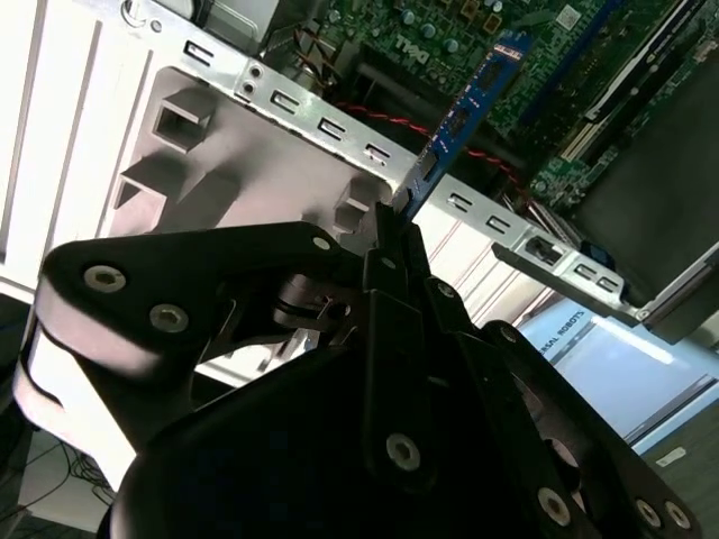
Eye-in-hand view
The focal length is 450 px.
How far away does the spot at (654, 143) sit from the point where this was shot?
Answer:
Around 315 mm.
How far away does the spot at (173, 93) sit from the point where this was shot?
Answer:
Around 338 mm.
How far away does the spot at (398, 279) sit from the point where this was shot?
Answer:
Around 117 mm.
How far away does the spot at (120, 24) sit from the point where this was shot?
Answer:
Around 170 mm.
